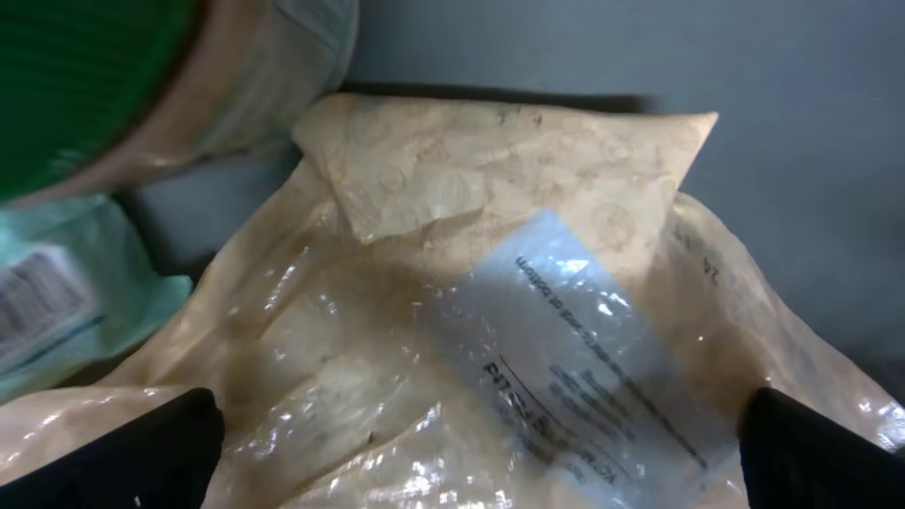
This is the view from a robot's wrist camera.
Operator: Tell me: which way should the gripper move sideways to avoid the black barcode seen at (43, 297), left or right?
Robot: Right
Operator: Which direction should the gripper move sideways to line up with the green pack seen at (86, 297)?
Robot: Left
